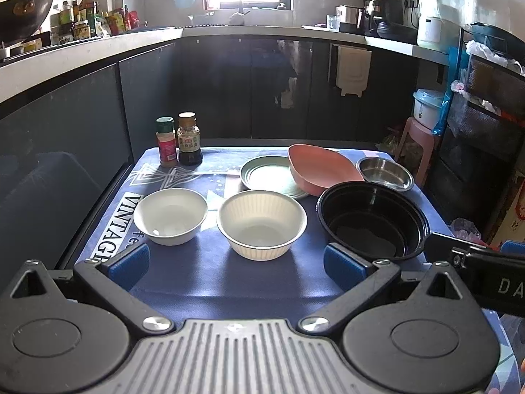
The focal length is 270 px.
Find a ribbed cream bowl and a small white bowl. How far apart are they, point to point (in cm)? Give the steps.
Ribbed cream bowl: at (261, 224), depth ≈ 40.0 cm
Small white bowl: at (170, 216), depth ≈ 39.9 cm
Gap across the image ≈ 13.7 cm
Depth gap = 40.0 - 39.9 = 0.1 cm
Total distance = sqrt(gap across the image^2 + depth gap^2) = sqrt(13.7^2 + 0.1^2) = 13.7 cm
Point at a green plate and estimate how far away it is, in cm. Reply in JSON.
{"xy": [266, 176], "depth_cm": 51.8}
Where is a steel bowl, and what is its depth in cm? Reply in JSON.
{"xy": [385, 173], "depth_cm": 51.8}
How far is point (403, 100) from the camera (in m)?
1.45
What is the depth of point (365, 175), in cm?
51.6
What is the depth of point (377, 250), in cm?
34.8
